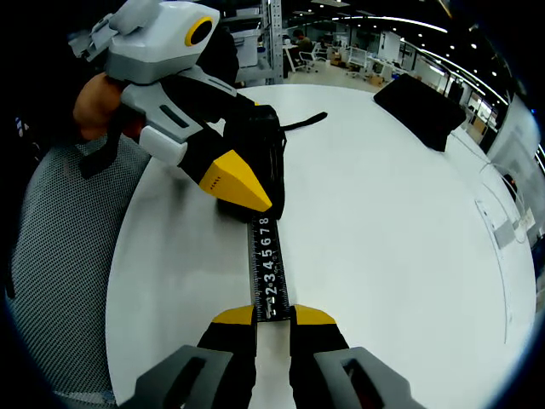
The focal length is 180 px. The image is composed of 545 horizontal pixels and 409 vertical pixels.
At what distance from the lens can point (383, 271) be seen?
13.7 centimetres

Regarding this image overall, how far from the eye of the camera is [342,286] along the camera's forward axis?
0.442 ft

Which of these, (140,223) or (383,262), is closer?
(383,262)

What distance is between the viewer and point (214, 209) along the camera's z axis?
0.602ft

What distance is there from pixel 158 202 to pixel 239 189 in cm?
14.6

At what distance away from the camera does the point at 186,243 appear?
0.534 ft

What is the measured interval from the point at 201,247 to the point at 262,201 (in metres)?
0.08

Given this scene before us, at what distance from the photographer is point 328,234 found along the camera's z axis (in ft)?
0.53

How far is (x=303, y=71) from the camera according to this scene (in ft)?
9.01

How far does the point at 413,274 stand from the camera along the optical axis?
13.1cm

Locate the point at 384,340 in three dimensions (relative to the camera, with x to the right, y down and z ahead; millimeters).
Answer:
(93, 105, 104)

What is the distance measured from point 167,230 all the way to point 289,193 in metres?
0.14

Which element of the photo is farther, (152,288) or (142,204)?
(142,204)

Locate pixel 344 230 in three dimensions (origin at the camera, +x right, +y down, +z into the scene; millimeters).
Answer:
(67, 14, 163)

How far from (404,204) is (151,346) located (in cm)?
30.8

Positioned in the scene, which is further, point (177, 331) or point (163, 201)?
point (163, 201)

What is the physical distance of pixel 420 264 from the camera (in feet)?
0.44
